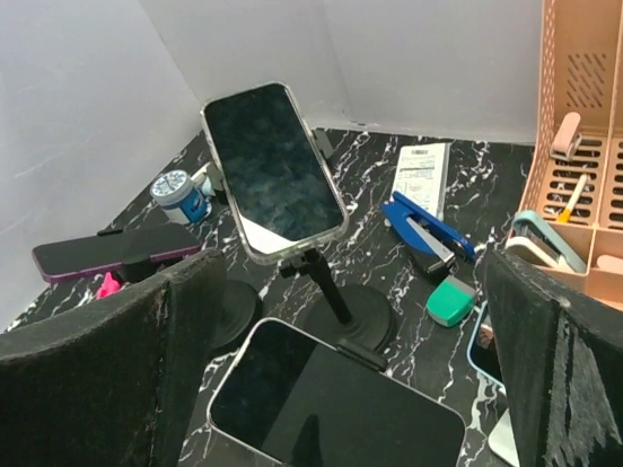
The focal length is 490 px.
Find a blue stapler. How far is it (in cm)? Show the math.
Location: (432, 240)
Endpoints: (408, 250), (439, 220)
Apparent size = sqrt((439 - 408)^2 + (250 - 220)^2) = 43 px
Actual size ≈ 5.6 cm
Depth = focal length * actual size / apparent size = 490 * 5.6 / 43 = 63.8 cm
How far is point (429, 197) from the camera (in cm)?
71.5
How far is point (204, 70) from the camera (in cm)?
98.0
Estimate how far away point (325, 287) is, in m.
0.515
